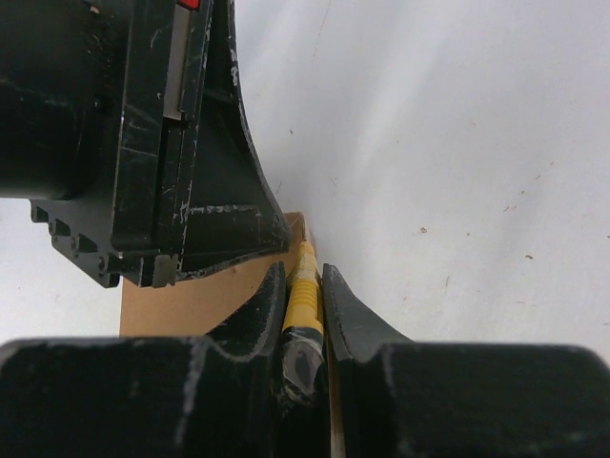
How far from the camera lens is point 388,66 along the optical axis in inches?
11.18

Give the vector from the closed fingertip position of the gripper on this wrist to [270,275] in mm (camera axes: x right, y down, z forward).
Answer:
(-12, -2, -20)

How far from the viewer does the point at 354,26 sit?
0.30 m

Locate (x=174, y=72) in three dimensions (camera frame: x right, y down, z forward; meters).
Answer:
(-0.035, -0.041, 0.096)

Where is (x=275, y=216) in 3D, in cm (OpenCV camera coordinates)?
(-1.6, -0.7, 17.6)

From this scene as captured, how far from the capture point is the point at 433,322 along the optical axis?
0.23 metres

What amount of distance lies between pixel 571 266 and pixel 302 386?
0.744ft

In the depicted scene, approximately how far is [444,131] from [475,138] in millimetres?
22

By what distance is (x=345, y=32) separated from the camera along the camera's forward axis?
0.30m

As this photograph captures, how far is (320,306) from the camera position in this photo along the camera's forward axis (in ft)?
0.36

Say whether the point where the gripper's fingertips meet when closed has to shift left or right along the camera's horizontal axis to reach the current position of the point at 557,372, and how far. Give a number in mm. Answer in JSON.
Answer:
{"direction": "right", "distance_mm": 23}

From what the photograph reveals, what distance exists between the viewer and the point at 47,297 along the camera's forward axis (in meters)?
0.27

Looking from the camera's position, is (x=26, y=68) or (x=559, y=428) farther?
(x=26, y=68)

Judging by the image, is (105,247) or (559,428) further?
(105,247)

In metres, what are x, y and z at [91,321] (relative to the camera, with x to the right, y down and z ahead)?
(-0.154, 0.063, 0.262)

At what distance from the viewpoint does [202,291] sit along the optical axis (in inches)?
7.74

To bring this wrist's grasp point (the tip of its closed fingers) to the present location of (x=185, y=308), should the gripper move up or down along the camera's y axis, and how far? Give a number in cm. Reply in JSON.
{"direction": "down", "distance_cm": 2.4}

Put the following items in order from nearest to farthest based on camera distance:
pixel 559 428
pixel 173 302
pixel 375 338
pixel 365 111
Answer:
pixel 559 428 → pixel 375 338 → pixel 173 302 → pixel 365 111

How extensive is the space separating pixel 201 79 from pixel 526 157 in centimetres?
23.3

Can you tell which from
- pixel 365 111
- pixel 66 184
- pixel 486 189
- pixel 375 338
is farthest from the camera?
pixel 365 111

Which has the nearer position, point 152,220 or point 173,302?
point 152,220

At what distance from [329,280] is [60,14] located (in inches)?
3.86

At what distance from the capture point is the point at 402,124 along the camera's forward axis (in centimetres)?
27.1

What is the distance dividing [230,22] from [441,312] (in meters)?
0.20

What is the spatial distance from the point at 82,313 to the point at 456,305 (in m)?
0.26

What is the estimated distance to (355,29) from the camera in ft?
0.97

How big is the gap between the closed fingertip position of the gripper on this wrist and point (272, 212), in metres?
0.04
